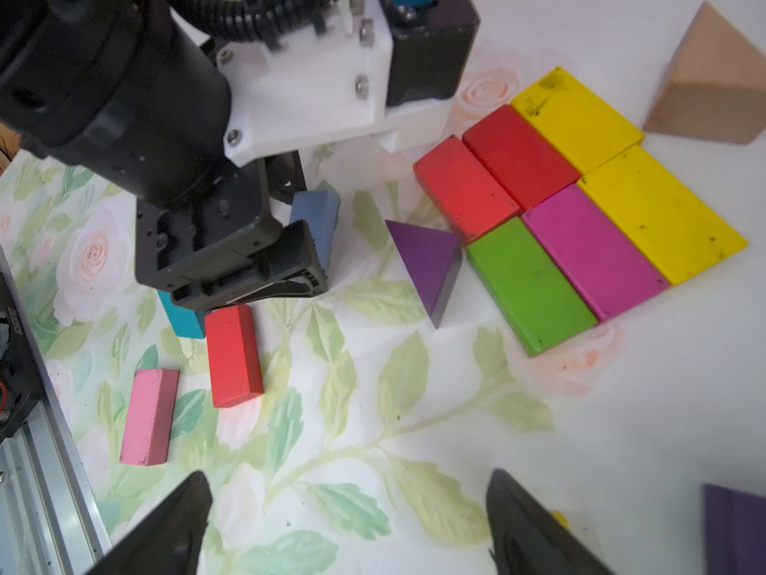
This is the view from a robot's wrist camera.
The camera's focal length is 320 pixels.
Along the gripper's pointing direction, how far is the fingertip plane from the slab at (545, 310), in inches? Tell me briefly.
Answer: 2.7 in along the approach axis.
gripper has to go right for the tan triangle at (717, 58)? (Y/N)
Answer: Y
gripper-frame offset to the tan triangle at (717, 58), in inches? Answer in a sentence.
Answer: The TCP reaches the tan triangle at (717, 58) after a tool-frame translation of 6.1 in right, 4.4 in up and 4.0 in forward.
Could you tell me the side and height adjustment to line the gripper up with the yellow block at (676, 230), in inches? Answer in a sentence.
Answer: 5.5 in right and 2.0 in up should do it.
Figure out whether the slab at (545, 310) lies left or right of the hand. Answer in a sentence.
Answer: For the slab at (545, 310), it's right.
